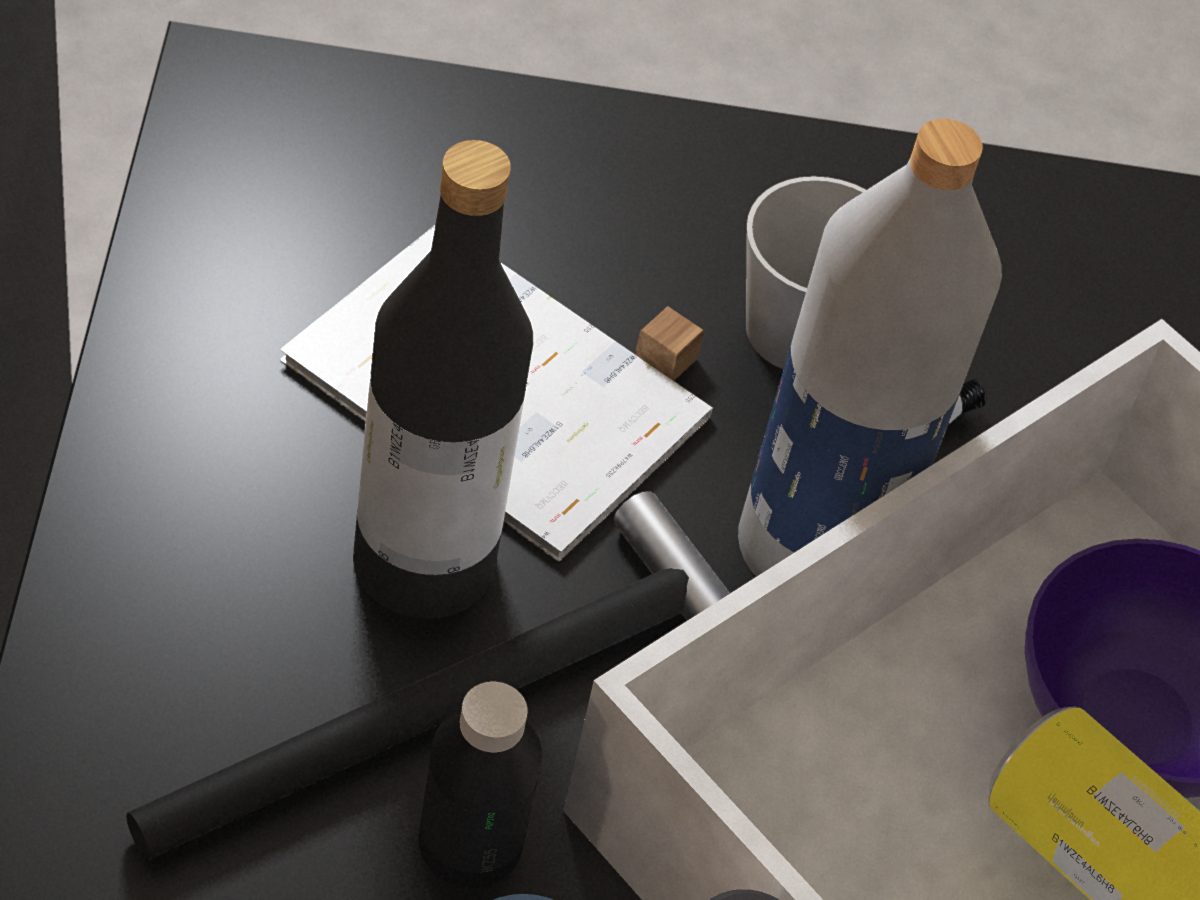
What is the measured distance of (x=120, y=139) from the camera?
2.814 m

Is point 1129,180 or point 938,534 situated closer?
point 938,534

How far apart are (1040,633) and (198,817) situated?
1.461ft

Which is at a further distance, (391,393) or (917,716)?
(917,716)

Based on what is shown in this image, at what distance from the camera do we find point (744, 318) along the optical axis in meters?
1.523

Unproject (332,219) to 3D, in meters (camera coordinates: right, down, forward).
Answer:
(-0.157, -0.135, 1.528)

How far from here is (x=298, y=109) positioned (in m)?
1.580

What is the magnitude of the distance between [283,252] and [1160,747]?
22.27 inches

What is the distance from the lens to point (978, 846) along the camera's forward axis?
1.319 m

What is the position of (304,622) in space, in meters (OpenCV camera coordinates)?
(-0.153, 0.089, 1.353)

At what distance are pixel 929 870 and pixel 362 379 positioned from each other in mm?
412

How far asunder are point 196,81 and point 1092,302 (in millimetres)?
558

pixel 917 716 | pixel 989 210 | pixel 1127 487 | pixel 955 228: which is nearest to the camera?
pixel 955 228

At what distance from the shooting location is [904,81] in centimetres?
303.2

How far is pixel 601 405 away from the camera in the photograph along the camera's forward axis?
4.775 feet

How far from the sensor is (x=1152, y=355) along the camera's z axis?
1398mm

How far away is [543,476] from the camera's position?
1.419m
